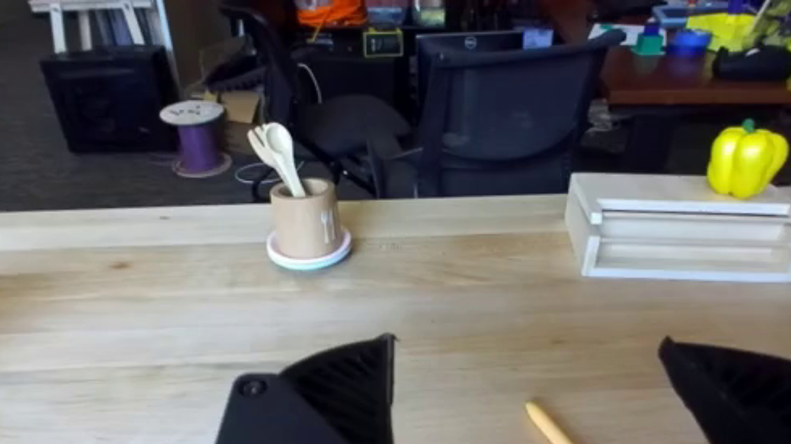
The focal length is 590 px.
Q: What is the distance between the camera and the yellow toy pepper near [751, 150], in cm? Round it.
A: 50 cm.
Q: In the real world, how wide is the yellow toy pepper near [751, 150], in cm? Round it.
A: 6 cm.
